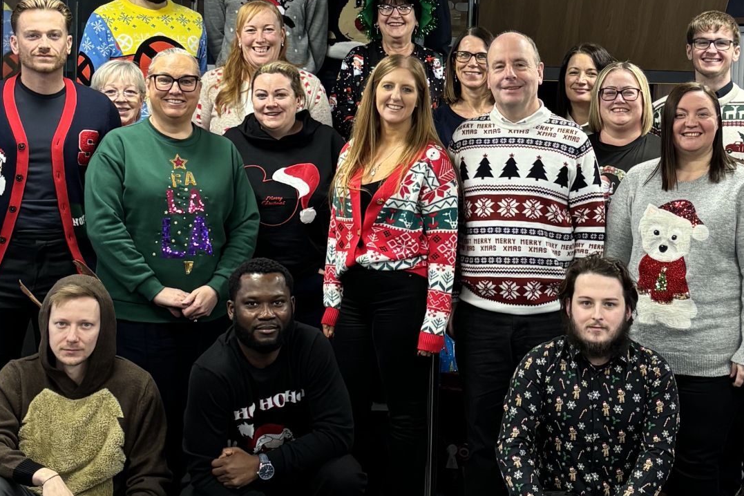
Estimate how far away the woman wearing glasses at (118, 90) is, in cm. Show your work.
Edge pixels: (99, 66), (142, 119)
Actual size ≈ 23.6 cm
Size in pixels = √((142 - 99)² + (119 - 66)²) = 68 px
Focal length ≈ 1090 px
Distance = focal length · actual size / size in pixels = 1090 · 23.6 / 68 = 378.3 cm
